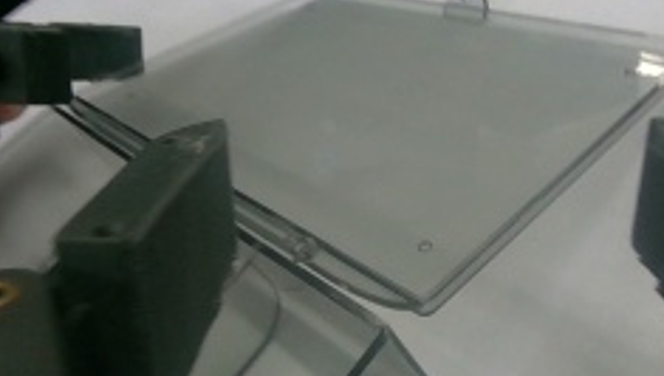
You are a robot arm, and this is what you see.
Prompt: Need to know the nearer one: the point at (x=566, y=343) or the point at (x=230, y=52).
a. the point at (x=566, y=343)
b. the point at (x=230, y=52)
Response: a.

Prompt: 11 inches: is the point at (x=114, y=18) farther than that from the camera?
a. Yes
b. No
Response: a.

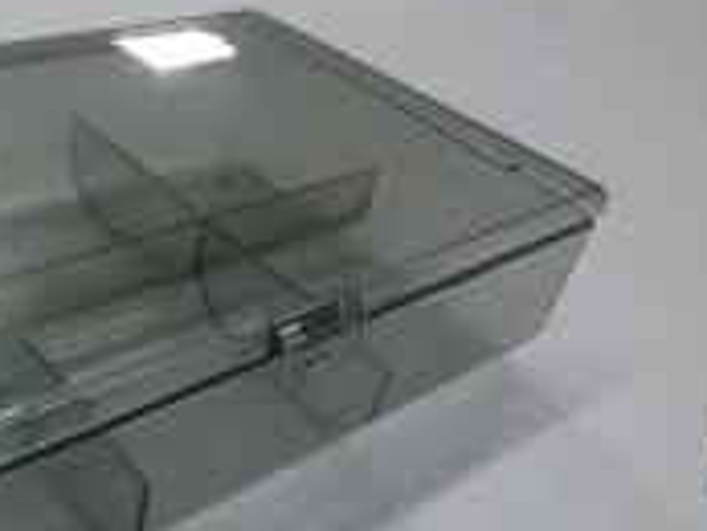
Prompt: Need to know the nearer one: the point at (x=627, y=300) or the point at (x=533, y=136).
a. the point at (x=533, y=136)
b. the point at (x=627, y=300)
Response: b.

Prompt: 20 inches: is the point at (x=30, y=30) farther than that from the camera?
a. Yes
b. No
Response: b.

